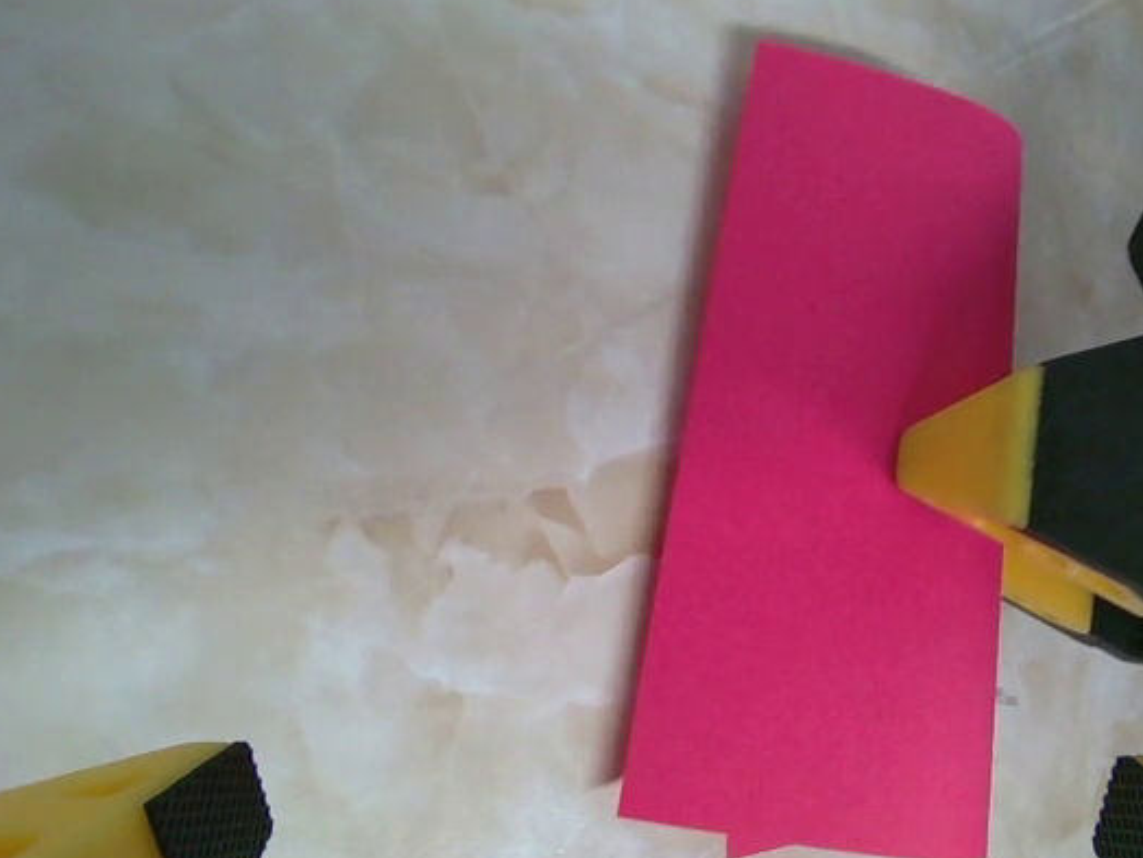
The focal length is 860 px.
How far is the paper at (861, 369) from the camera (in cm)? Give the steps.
Actual size ≈ 20.6 cm
Opposite edges: (800, 844), (900, 77)
Size in pixels = √((900 − 800)² + (844 − 77)²) = 773 px
Distance from the camera = focal length × actual size ÷ size in pixels = 860 × 20.6 ÷ 773 = 22.9 cm
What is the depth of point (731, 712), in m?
0.205
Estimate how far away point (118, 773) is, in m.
0.083
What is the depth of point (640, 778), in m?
0.199
